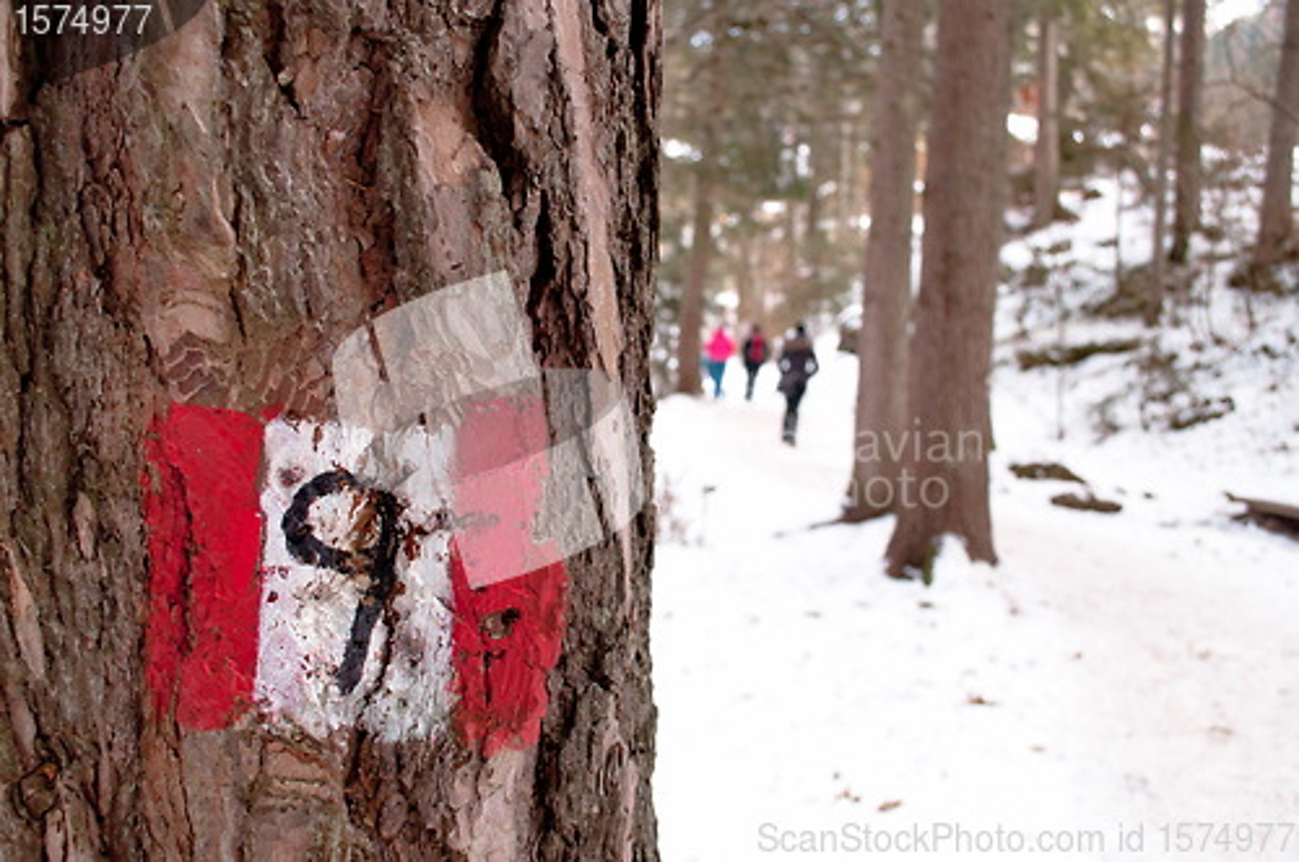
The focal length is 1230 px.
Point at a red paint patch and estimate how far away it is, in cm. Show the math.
Position in the image: (203, 564)
Edges: (201, 728), (203, 408)
Span in the image = √((203 - 201)² + (728 - 408)²) = 320 px
Actual span ≈ 13.9 cm
Distance from the camera = focal length × actual span / span in the image = 1230 × 13.9 / 320 = 53.4 cm
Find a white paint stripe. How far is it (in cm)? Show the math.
Position in the image: (339, 595)
Edges: (346, 427), (359, 725)
Span in the image = √((359 - 346)² + (725 - 427)²) = 298 px
Actual span ≈ 13.1 cm
Distance from the camera = focal length × actual span / span in the image = 1230 × 13.1 / 298 = 54.1 cm
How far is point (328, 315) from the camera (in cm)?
53.2
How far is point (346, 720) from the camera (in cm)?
54.0
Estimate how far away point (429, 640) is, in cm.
54.4
